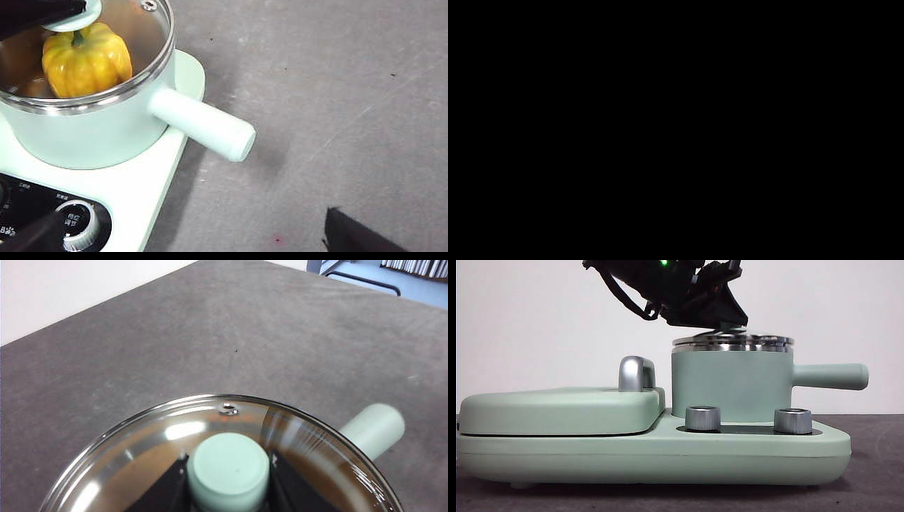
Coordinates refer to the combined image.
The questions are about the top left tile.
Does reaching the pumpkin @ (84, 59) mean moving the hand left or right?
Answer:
Left.
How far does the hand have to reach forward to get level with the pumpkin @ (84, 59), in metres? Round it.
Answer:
0.25 metres.
